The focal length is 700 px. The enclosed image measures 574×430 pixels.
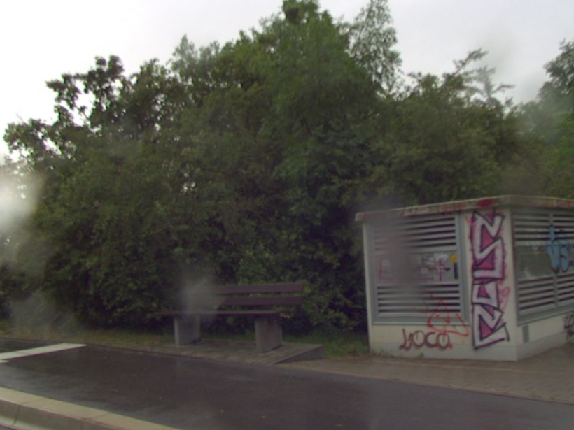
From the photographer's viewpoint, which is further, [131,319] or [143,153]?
[131,319]

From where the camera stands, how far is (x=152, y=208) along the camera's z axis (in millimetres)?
10383

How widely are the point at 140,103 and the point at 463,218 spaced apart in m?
9.04

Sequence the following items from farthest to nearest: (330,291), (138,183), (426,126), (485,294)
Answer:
(426,126) → (138,183) → (330,291) → (485,294)

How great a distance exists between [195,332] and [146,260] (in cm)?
139

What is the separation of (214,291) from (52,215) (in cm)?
283

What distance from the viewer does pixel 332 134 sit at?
11818 mm

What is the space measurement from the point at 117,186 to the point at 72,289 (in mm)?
1872

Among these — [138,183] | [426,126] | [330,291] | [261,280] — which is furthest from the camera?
[426,126]

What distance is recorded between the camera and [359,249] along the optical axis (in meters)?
10.8

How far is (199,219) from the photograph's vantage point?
10.9 meters

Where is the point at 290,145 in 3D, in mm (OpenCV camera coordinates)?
(54, -1259, 13119)

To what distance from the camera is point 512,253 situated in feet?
26.4

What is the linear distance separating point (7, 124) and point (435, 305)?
9.24 metres

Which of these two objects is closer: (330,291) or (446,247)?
(446,247)

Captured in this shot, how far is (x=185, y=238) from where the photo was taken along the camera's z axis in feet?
35.0

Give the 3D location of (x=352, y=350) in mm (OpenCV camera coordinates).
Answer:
(824, 1675, 8808)

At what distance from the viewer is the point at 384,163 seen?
10305 mm

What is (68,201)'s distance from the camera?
1126cm

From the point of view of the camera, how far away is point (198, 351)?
9175 millimetres

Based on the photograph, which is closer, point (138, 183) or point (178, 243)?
point (178, 243)

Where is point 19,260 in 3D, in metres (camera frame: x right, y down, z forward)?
(-5.11, 0.84, 13.13)

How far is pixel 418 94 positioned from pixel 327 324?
399cm
